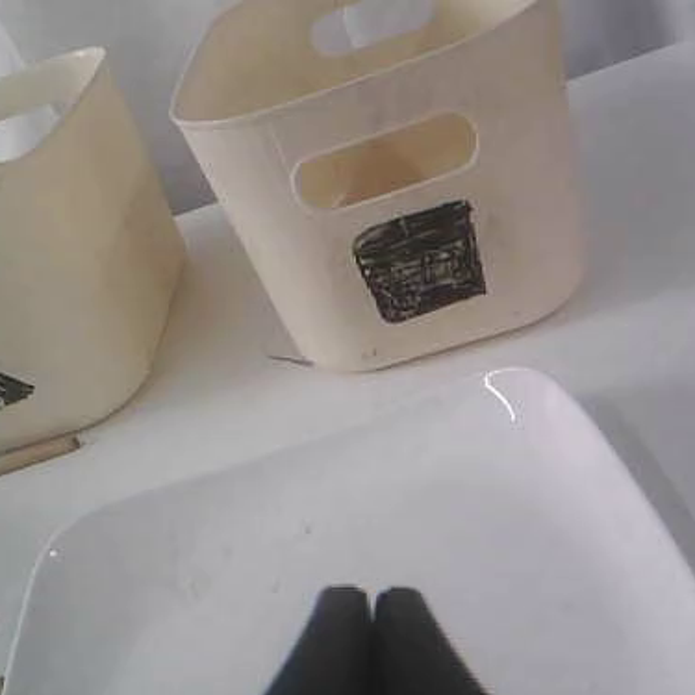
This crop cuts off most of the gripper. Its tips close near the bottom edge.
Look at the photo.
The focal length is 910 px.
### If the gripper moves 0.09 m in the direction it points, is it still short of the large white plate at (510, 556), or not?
yep

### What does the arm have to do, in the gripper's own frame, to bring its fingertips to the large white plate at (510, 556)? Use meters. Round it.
right: 0.06 m, then down: 0.10 m, then forward: 0.20 m

